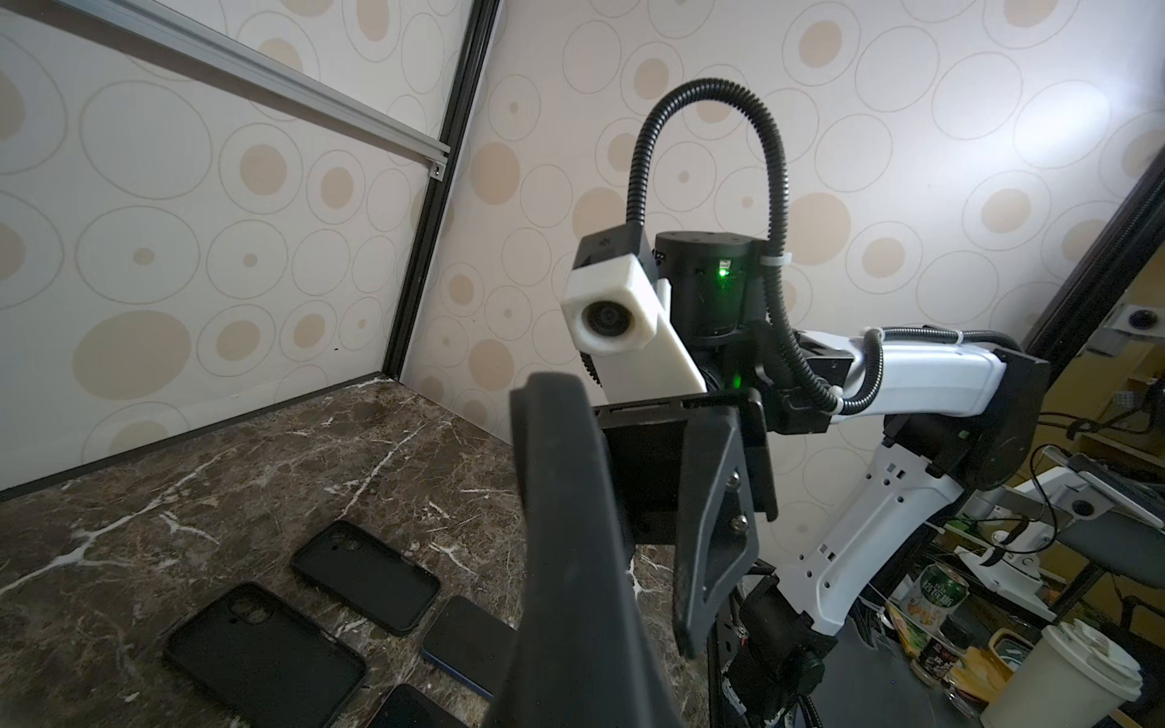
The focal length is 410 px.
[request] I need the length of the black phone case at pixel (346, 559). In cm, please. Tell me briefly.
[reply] The physical length of the black phone case at pixel (346, 559) comes to roughly 15.1cm.
